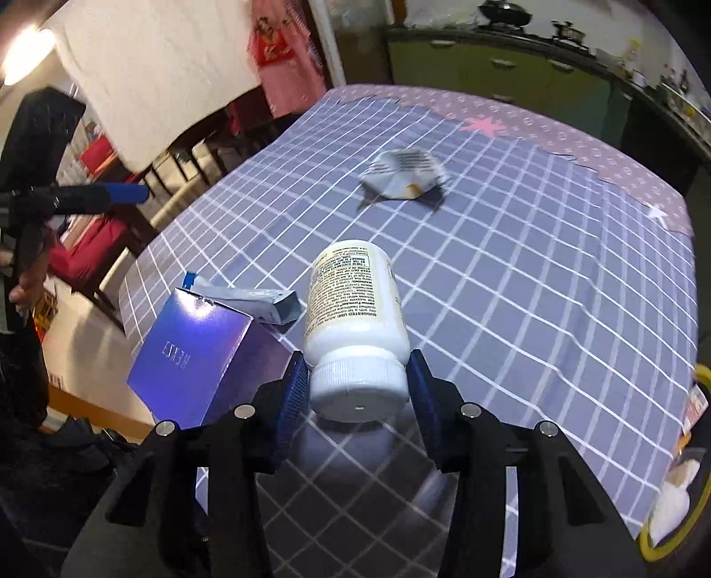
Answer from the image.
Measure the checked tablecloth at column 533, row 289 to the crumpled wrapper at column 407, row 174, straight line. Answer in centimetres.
roughly 14 cm

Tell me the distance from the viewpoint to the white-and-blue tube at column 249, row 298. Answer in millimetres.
roughly 169 mm

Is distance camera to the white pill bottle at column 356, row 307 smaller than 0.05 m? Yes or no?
no

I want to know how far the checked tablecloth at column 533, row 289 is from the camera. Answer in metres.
roughly 0.16 m

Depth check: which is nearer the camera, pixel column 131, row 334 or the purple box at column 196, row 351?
the purple box at column 196, row 351

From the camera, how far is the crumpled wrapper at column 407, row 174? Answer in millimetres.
roughly 215 mm

